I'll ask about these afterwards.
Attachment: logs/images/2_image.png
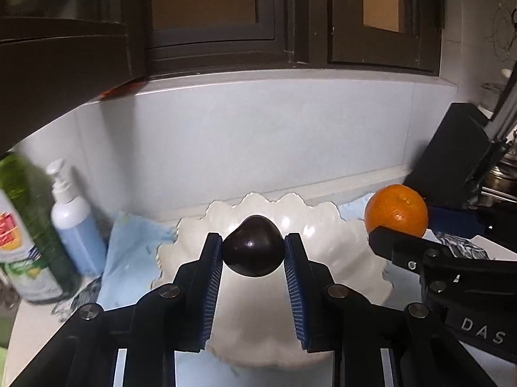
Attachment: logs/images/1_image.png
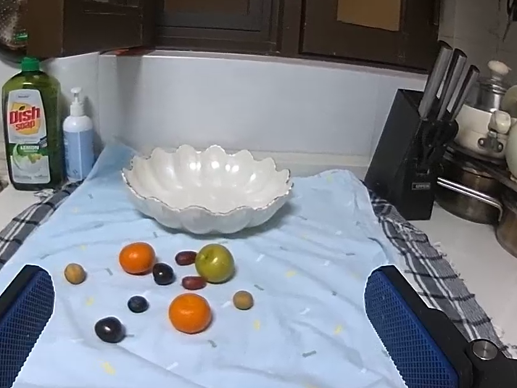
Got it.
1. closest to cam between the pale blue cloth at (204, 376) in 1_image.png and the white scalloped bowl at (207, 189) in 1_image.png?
The pale blue cloth.
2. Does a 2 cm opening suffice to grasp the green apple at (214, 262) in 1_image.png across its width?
no
